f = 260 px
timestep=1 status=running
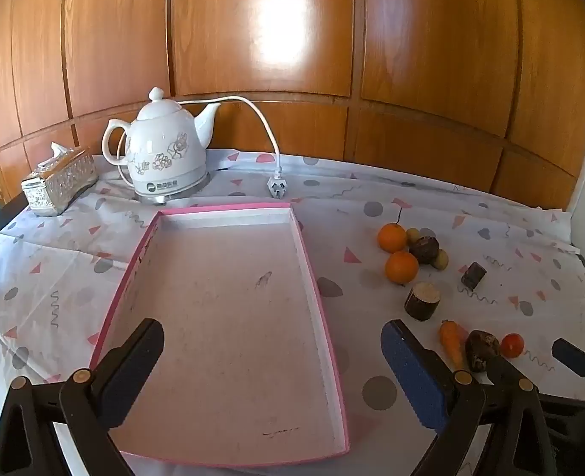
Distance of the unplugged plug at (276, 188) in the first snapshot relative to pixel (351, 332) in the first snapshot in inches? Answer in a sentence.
The Euclidean distance from pixel (351, 332) in the first snapshot to the unplugged plug at (276, 188) in the first snapshot measures 10.9 inches.

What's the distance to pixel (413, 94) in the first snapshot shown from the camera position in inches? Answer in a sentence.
Measured from the camera, pixel (413, 94) in the first snapshot shown is 16.7 inches away.

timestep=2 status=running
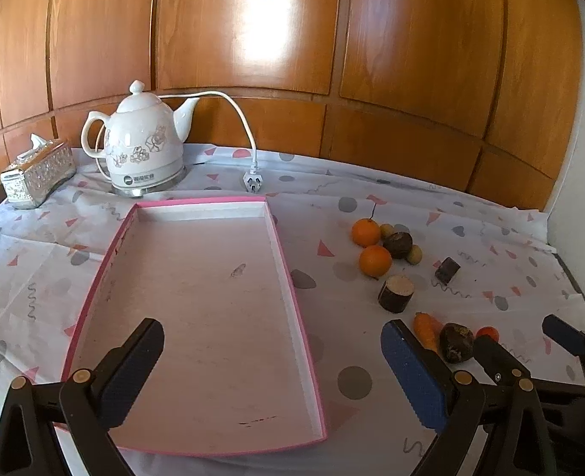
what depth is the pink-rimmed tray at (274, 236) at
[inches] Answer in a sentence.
From where the picture was taken, the pink-rimmed tray at (274, 236) is about 11.4 inches away.

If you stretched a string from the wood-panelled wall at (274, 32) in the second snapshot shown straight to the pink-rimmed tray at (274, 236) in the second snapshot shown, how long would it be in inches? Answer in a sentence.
The estimated distance from the pink-rimmed tray at (274, 236) in the second snapshot shown to the wood-panelled wall at (274, 32) in the second snapshot shown is 15.8 inches.

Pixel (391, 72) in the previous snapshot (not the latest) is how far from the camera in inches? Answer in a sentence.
Pixel (391, 72) in the previous snapshot (not the latest) has a depth from the camera of 15.9 inches.

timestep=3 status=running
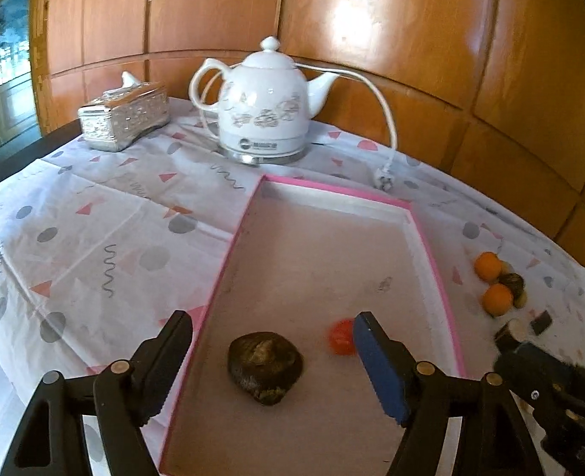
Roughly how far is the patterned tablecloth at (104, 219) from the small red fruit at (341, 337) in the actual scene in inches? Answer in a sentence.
The real-world distance between the patterned tablecloth at (104, 219) and the small red fruit at (341, 337) is approximately 11.0 inches.

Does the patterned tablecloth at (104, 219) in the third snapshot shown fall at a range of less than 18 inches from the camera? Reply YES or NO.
YES

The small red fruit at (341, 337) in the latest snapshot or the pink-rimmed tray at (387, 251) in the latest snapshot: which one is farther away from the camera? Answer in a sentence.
From the camera's viewpoint, the farther of the small red fruit at (341, 337) in the latest snapshot and the pink-rimmed tray at (387, 251) in the latest snapshot is the pink-rimmed tray.

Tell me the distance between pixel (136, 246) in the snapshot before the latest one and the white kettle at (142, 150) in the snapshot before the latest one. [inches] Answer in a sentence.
Between pixel (136, 246) in the snapshot before the latest one and the white kettle at (142, 150) in the snapshot before the latest one, the distance is 6.9 inches.

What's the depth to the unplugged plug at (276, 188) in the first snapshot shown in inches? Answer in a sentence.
The range from the camera to the unplugged plug at (276, 188) in the first snapshot shown is 16.9 inches.

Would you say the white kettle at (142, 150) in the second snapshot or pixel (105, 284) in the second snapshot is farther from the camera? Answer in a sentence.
Comparing pixel (105, 284) in the second snapshot and the white kettle at (142, 150) in the second snapshot, the more distant object is the white kettle at (142, 150) in the second snapshot.

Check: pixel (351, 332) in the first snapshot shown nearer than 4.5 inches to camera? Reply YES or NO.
NO

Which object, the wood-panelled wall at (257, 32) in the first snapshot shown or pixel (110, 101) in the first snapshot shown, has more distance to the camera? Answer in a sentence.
Of the pair the wood-panelled wall at (257, 32) in the first snapshot shown and pixel (110, 101) in the first snapshot shown, the one farther out is pixel (110, 101) in the first snapshot shown.

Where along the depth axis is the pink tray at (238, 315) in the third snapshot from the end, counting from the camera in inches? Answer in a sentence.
The range from the camera to the pink tray at (238, 315) in the third snapshot from the end is 9.2 inches.

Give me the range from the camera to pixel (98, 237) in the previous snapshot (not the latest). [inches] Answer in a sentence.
The distance from the camera to pixel (98, 237) in the previous snapshot (not the latest) is 11.3 inches.

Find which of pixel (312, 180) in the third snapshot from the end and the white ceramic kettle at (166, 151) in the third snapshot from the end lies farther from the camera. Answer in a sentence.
Given pixel (312, 180) in the third snapshot from the end and the white ceramic kettle at (166, 151) in the third snapshot from the end, the farther one from the lens is pixel (312, 180) in the third snapshot from the end.

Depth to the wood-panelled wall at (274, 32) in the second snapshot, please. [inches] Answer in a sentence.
The camera is separated from the wood-panelled wall at (274, 32) in the second snapshot by 15.1 inches.

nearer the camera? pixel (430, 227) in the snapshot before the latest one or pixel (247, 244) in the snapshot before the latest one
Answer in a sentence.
When pixel (430, 227) in the snapshot before the latest one and pixel (247, 244) in the snapshot before the latest one are compared by distance to the camera, the closer is pixel (247, 244) in the snapshot before the latest one.

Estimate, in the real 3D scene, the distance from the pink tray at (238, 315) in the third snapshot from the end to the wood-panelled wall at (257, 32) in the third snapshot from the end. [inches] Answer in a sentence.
The straight-line distance between the pink tray at (238, 315) in the third snapshot from the end and the wood-panelled wall at (257, 32) in the third snapshot from the end is 19.4 inches.

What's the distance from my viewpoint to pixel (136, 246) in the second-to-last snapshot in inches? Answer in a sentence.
The range from the camera to pixel (136, 246) in the second-to-last snapshot is 11.0 inches.

